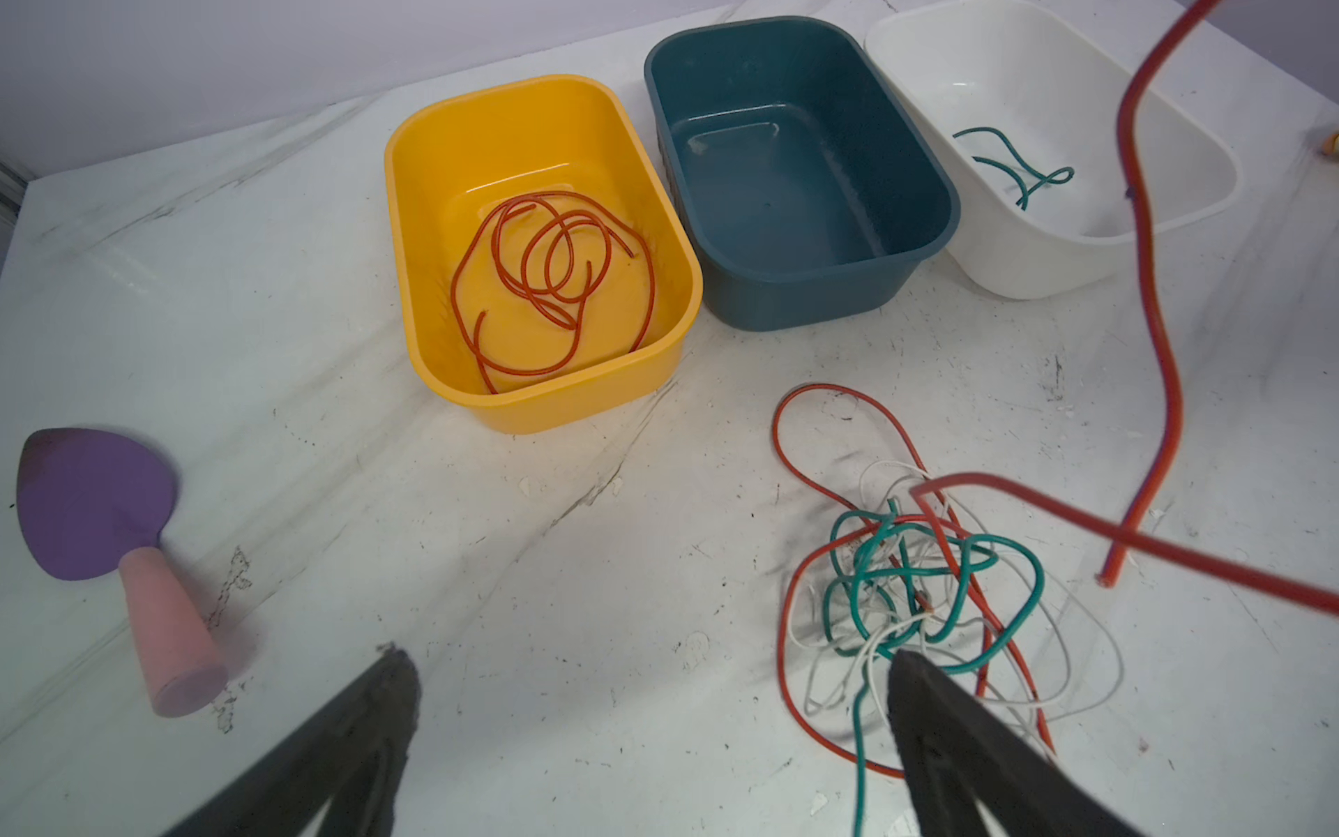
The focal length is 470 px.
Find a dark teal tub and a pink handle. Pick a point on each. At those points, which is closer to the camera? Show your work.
Dark teal tub: at (797, 290), depth ≈ 27.0 cm
Pink handle: at (172, 635), depth ≈ 22.4 cm
Compare the depths: 22.4 < 27.0
Closer to the camera: pink handle
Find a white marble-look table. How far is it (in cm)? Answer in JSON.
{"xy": [290, 363], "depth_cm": 32.5}
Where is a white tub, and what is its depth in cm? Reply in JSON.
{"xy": [1043, 267], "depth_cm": 29.5}
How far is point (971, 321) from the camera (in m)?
0.324
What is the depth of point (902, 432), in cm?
29.1
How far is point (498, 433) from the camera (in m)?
0.297
